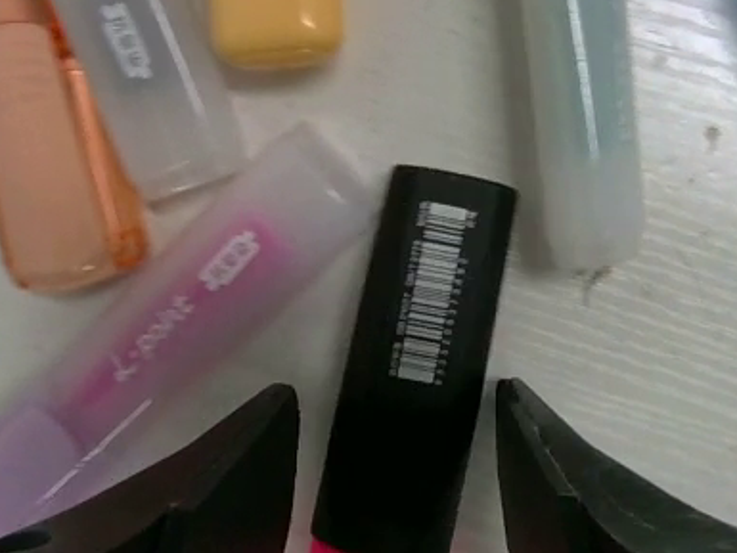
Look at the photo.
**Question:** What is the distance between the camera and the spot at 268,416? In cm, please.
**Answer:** 12.5

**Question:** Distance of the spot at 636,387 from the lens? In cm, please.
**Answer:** 14.4

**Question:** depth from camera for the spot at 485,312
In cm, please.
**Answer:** 13.6

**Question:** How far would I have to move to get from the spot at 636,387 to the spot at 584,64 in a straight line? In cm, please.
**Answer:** 6.2

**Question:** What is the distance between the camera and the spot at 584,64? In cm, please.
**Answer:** 13.4

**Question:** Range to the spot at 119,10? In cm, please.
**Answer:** 13.4

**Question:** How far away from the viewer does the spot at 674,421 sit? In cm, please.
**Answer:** 14.3

